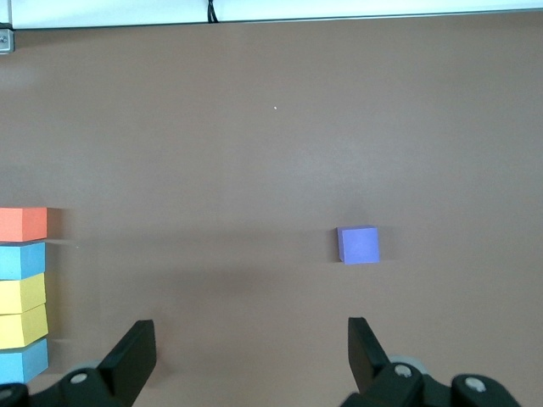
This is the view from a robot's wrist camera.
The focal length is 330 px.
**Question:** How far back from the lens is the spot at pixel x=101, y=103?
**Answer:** ~0.628 m

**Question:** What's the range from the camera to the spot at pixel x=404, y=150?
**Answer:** ~0.606 m

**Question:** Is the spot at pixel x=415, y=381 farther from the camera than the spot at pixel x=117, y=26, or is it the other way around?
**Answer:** the spot at pixel x=117, y=26

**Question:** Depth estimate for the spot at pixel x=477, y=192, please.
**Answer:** ~0.602 m

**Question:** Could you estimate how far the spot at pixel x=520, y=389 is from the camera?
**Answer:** ~0.612 m

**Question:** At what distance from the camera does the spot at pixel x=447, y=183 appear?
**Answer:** ~0.604 m

